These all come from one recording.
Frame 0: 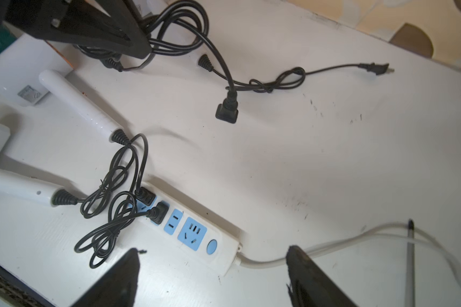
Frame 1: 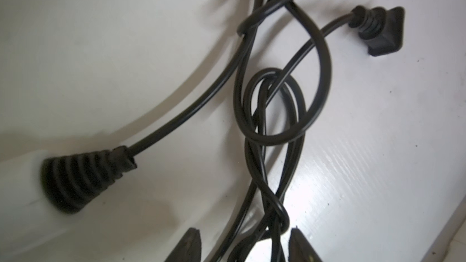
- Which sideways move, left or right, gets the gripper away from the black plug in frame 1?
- left
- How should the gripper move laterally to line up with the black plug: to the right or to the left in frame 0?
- left
